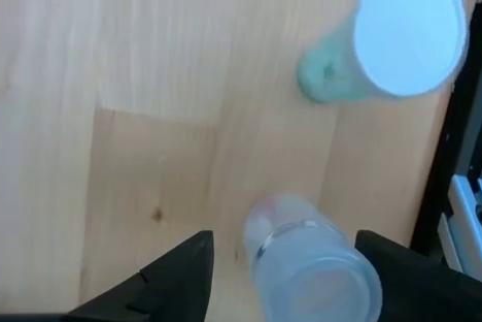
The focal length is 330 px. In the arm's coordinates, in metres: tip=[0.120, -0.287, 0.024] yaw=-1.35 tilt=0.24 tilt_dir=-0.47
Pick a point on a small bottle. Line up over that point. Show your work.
Small bottle: pixel (316, 280)
Going straight down, the gripper lands at: (283, 247)
Gap right in the image ≈ 0.000 m
Gap up in the image ≈ 0.002 m
Image right, in the arm's axes = (cos(yaw), sin(yaw)) = (cos(-1.35), sin(-1.35)) = (0.219, -0.976)
Image up, in the arm's axes = (-sin(yaw), cos(yaw)) = (0.976, 0.219)
Move = gap right × image right + gap up × image up = 0.000 × (0.219, -0.976) + 0.002 × (0.976, 0.219) = (0.002, 0.000) m
Goal = tip + move = (0.120, -0.287) + (0.002, 0.000) = (0.122, -0.287) m
Distance to move = √(0.002² + 0.000²) = 0.002 m
Lined up already (within 0.02 m)? 0.002 < 0.02, so yes
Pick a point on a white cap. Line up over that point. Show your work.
White cap: pixel (410, 31)
Going straight down, the gripper lands at: (283, 247)
Gap right in the image ≈ 0.019 m
Gap up in the image ≈ 0.058 m
Image right, in the arm's axes = (cos(yaw), sin(yaw)) = (cos(-1.35), sin(-1.35)) = (0.219, -0.976)
Image up, in the arm's axes = (-sin(yaw), cos(yaw)) = (0.976, 0.219)
Move = gap right × image right + gap up × image up = 0.019 × (0.219, -0.976) + 0.058 × (0.976, 0.219) = (0.061, -0.006) m
Goal = tip + move = (0.120, -0.287) + (0.061, -0.006) = (0.181, -0.293) m
Distance to move = √(0.061² + (-0.006)²) = 0.061 m
Lined up already (within 0.02 m)? 0.061 ≥ 0.02, so no
